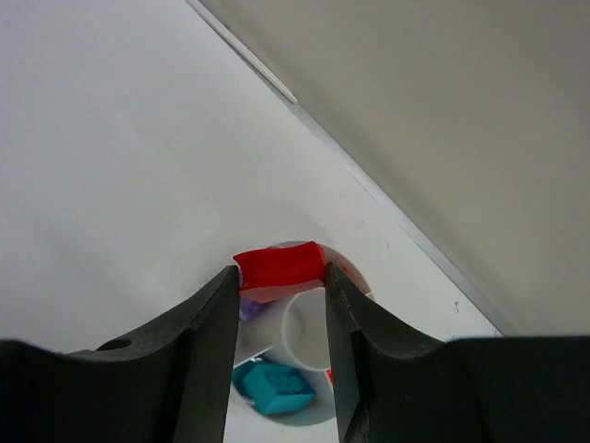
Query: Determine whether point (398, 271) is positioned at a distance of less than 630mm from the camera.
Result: Yep
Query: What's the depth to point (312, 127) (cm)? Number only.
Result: 48.4
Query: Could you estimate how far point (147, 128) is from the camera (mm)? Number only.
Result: 386
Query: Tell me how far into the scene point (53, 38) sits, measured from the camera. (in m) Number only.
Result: 0.371
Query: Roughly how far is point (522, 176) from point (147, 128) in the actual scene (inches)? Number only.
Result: 15.6
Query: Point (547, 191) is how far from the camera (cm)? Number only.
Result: 37.7
